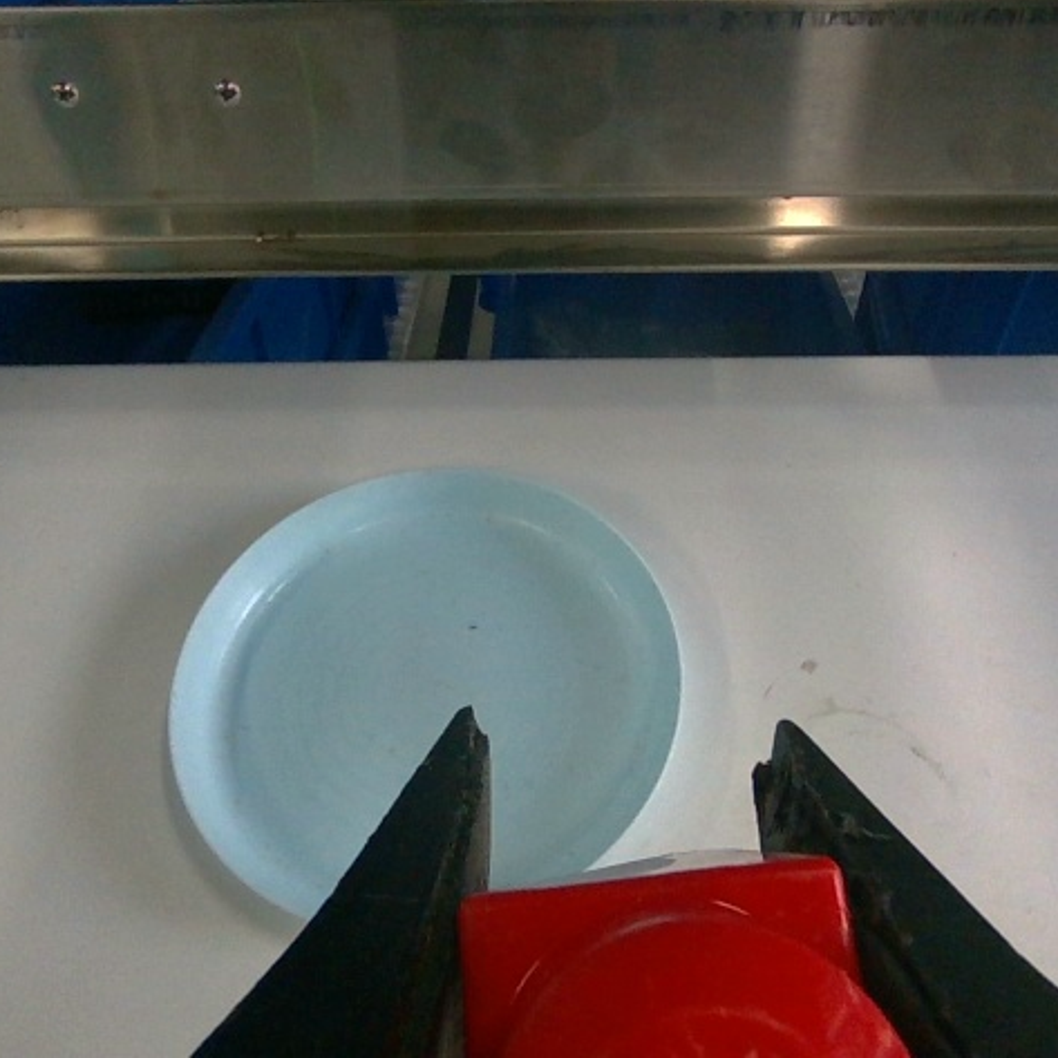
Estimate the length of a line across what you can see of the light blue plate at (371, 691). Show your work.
Actual size ≈ 18.3 cm
Opposite edges: (169, 721), (676, 648)
Apparent size = √((676 − 169)² + (721 − 648)²) = 512 px
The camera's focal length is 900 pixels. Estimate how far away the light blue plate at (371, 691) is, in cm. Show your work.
Depth = focal length × actual size ÷ apparent size = 900 × 18.3 ÷ 512 = 32.2 cm
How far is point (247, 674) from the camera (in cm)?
34.0
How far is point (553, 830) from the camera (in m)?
0.303
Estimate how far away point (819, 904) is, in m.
0.070
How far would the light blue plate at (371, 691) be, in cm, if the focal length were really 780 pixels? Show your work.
Depth = focal length × actual size ÷ apparent size = 780 × 18.3 ÷ 512 = 27.9 cm
